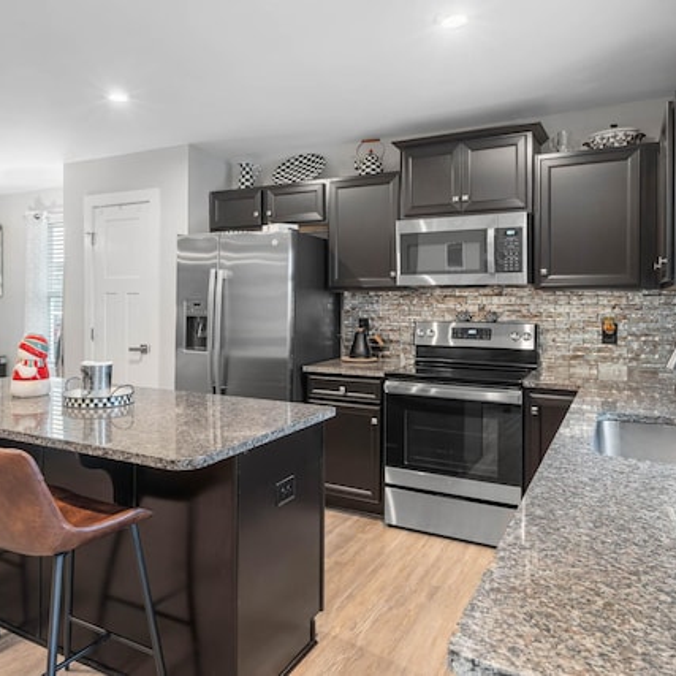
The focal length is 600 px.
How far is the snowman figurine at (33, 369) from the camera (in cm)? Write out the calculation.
Opposite edges: (31, 333), (30, 397)
Actual size ≈ 26.4 cm
Size in the image = √((31 − 30)² + (397 − 333)²) = 64 px
Depth = focal length × actual size / size in the image = 600 × 26.4 / 64 = 247.5 cm
